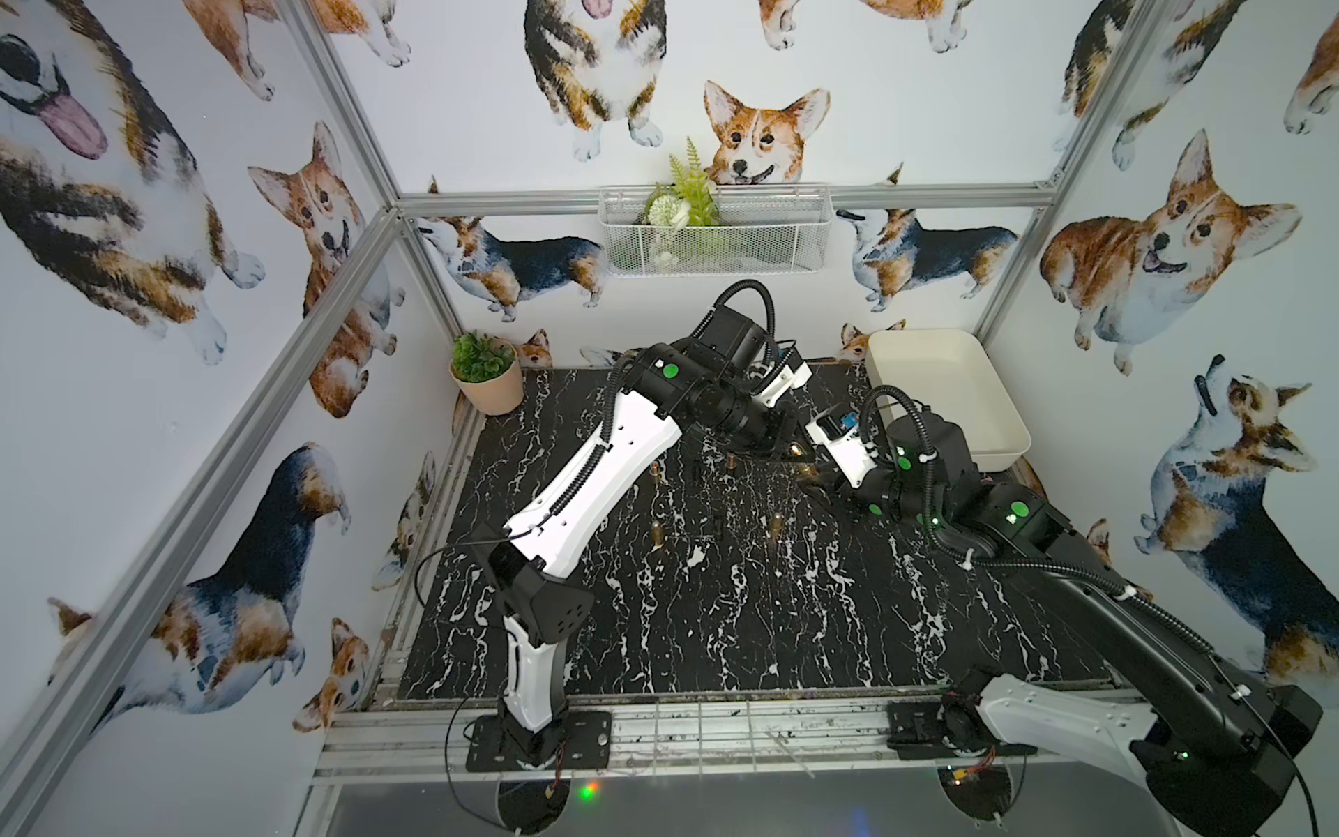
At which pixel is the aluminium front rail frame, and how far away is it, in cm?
(770, 737), 76.2 cm
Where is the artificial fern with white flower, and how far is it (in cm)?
(687, 199), 83.1 cm
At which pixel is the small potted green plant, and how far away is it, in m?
(487, 370), 1.052 m
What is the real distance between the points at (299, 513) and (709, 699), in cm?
64.5
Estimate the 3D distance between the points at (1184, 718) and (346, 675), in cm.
102.8
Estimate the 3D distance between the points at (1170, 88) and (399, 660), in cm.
145.6
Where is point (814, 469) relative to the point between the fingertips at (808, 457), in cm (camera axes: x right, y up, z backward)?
0.8, -1.7, -0.3
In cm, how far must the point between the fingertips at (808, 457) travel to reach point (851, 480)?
8.8
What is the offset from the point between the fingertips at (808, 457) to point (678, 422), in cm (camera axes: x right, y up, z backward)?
-16.2, 4.9, 17.3
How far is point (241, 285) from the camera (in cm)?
62.7
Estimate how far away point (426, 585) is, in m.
0.924
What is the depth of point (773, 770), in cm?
73.4
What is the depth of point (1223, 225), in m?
0.682
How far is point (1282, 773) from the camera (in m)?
0.369
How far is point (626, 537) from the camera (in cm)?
96.5
